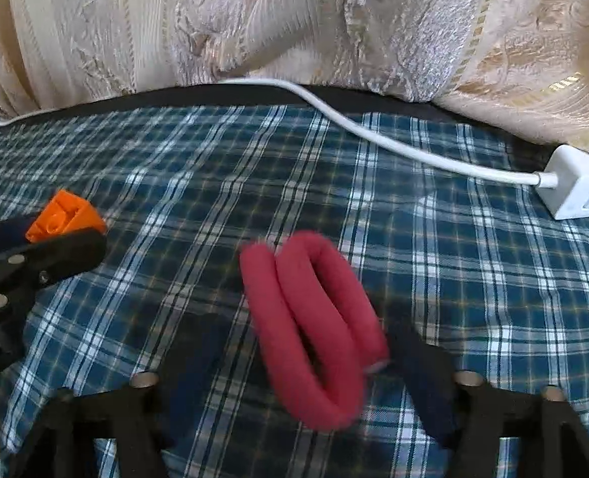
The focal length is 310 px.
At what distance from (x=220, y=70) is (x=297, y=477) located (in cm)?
31.3

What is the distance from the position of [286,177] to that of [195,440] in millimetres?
150

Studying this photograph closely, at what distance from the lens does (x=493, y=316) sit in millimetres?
122

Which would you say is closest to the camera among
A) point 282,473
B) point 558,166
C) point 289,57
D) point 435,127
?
point 282,473

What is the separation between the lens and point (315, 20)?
0.608 feet

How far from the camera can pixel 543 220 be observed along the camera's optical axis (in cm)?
15.4

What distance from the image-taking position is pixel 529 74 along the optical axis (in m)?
0.165

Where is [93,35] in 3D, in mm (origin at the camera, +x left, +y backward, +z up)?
(228, -236, 225)

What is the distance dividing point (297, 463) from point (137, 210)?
6.58 inches

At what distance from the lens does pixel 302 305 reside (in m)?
0.103

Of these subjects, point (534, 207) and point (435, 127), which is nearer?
point (534, 207)

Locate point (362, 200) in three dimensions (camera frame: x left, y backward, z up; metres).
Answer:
(-0.038, -0.173, 0.022)

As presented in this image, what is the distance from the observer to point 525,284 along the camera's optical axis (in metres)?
0.129

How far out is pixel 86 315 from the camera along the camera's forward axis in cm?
13.5

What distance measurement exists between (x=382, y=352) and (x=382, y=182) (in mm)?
112

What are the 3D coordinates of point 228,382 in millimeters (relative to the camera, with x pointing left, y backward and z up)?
(27, -115, -58)

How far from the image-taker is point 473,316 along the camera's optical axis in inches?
4.85

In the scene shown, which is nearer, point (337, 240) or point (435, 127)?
point (337, 240)

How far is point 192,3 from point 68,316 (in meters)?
0.256

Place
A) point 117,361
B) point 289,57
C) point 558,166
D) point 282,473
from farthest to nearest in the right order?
point 289,57, point 558,166, point 117,361, point 282,473

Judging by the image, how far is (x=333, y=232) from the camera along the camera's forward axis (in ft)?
0.522

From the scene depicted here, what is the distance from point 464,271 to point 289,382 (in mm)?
104

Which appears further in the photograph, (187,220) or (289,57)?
(289,57)
